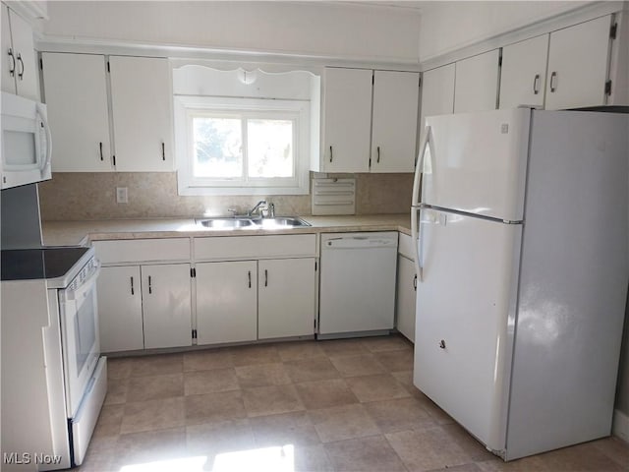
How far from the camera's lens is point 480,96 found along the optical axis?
3.08 meters

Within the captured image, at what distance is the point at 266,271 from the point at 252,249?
0.19 m

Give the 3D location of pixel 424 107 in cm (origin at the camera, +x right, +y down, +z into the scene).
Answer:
(83, -97, 373)

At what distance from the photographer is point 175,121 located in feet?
12.1

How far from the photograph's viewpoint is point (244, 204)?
392 centimetres

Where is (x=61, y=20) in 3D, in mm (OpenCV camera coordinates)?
(-1560, -1330, 3051)

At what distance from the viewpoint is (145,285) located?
3221 mm

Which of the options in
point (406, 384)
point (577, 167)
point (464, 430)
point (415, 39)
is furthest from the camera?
point (415, 39)

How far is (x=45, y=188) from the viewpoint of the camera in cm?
353

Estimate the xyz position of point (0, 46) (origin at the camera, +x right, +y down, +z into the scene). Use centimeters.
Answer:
(-128, -77, 201)

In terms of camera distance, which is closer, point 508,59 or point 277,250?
point 508,59

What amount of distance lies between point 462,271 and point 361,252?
1246mm

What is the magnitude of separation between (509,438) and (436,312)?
0.66 meters

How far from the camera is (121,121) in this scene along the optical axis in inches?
129

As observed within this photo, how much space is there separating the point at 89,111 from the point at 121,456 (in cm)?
214

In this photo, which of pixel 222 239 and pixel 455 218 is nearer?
pixel 455 218

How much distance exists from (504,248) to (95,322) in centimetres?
209

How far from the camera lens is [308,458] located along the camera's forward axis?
227 cm

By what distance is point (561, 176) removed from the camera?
6.84 feet

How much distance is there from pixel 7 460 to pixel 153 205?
2.05 m

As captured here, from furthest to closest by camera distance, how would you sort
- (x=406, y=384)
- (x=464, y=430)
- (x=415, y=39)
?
(x=415, y=39) > (x=406, y=384) > (x=464, y=430)

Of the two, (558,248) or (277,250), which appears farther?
(277,250)

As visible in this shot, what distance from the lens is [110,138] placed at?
3287 mm
